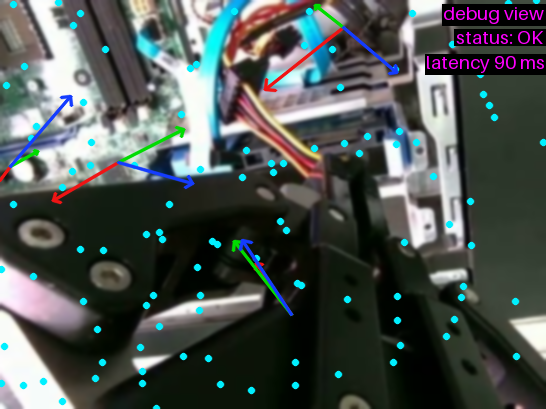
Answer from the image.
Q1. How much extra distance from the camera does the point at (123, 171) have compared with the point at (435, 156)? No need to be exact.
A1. around 19 cm

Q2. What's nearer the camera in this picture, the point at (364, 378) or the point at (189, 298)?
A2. the point at (364, 378)

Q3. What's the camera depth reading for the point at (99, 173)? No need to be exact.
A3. around 38 cm

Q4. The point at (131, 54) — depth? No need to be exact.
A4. around 32 cm

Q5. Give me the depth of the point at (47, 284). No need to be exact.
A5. around 7 cm

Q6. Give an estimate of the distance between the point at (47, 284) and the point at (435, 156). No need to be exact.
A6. around 15 cm

